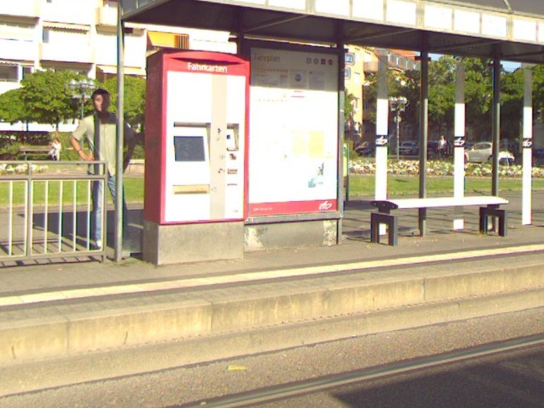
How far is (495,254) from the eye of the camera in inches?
269

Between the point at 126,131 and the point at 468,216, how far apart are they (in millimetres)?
5712

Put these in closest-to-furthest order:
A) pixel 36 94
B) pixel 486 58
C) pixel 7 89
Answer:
pixel 486 58 → pixel 36 94 → pixel 7 89

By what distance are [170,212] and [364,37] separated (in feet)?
10.5

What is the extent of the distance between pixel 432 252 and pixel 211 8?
327 cm

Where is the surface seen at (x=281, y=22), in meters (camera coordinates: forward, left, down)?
(7.44, -0.11, -1.91)

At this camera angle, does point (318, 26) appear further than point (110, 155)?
Yes

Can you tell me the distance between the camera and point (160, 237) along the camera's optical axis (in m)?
6.55

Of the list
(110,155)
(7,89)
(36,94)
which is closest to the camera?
(110,155)

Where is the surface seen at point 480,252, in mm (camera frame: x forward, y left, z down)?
(7010, -2099, 455)

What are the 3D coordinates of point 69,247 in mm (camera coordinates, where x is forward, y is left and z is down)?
(7450, 2164, 433)

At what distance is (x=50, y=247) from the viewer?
733 cm

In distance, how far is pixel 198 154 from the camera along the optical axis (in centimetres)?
660

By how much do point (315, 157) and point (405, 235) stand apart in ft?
4.97

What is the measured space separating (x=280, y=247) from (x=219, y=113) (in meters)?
1.71

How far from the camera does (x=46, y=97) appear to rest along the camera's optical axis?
33.7m

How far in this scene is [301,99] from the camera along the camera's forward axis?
755 cm

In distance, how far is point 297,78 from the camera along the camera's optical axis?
751cm

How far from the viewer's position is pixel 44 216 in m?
11.0

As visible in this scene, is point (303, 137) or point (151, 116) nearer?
point (151, 116)

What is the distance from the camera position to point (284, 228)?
7.67 metres

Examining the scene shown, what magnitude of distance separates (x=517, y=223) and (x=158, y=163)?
5.54 metres

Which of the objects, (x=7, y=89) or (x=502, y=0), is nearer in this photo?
(x=502, y=0)
